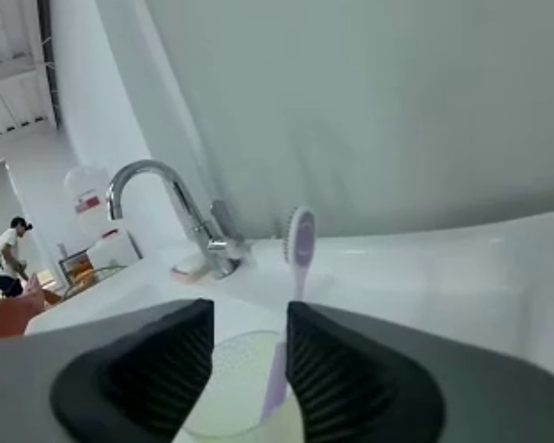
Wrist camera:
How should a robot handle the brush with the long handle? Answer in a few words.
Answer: Grip the handle gently, avoiding the bristles.
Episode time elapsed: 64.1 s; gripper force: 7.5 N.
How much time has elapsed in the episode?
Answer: The elapsed time is 64.1 s.
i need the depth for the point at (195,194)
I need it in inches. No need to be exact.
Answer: The camera is 30 in from the point at (195,194).
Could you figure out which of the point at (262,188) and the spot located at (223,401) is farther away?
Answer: That's the point at (262,188).
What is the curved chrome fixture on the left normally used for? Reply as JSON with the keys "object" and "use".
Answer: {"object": "faucet", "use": "dispensing water into a sink"}
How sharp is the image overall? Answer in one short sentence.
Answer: The image is somewhat soft and blurry.
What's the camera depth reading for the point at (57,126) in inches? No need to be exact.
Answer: The point at (57,126) sits about 128 in away.
